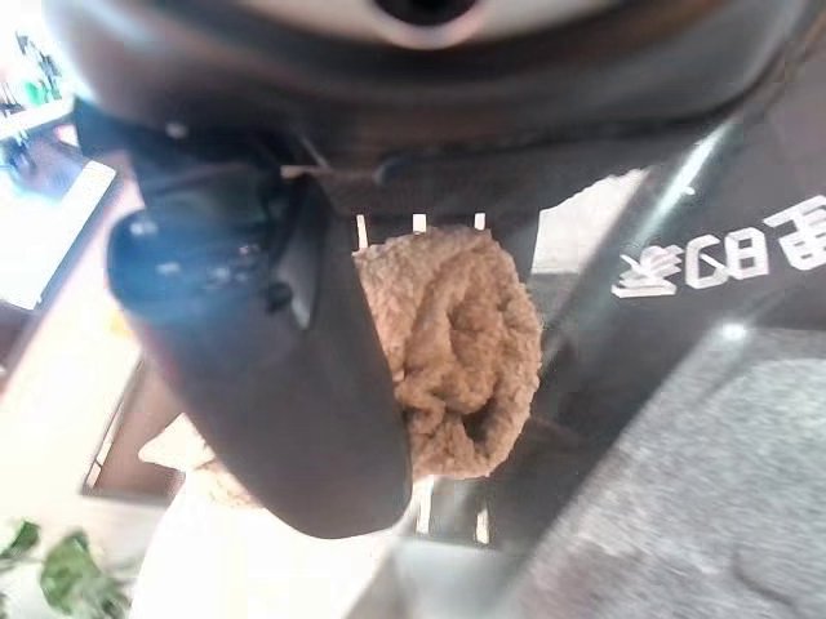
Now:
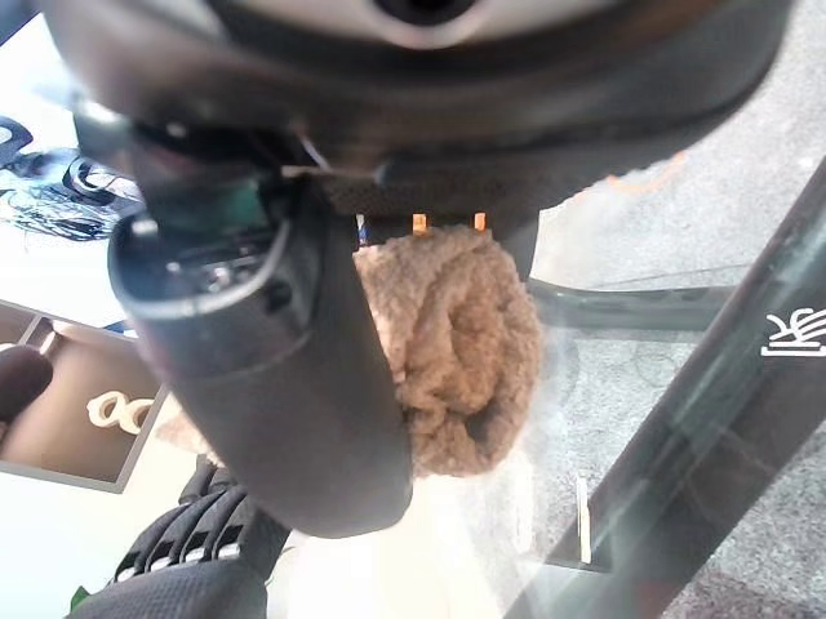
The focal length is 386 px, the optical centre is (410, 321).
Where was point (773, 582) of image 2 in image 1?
[629, 545]
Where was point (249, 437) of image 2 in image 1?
on the gripper
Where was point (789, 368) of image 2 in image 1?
[639, 307]
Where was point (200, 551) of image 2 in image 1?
out of view
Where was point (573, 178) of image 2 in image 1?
on the gripper
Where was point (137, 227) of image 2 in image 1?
on the gripper
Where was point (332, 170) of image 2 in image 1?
on the gripper
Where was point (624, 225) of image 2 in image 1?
hidden
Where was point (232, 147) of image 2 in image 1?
on the gripper
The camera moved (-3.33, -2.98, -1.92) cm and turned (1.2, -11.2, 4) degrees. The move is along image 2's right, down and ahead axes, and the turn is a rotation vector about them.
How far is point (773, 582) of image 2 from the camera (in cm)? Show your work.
Same point in image 1: (629, 545)
Lens distortion: too large to triangulate
Depth ~ 38.6 cm
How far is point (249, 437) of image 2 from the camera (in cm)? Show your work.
Same point in image 1: it moves with the camera, so can't triangulate
Depth ~ 6.2 cm
